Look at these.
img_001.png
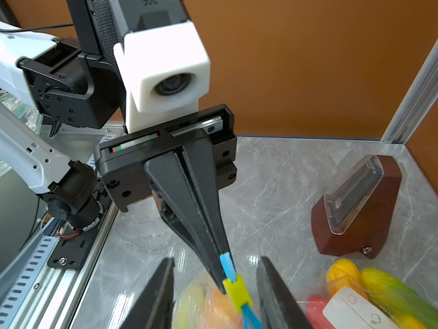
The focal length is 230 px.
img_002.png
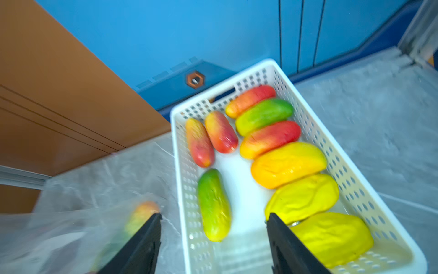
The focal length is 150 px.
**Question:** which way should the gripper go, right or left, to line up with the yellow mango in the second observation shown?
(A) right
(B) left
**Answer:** A

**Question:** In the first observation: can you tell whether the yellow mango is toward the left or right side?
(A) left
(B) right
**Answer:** B

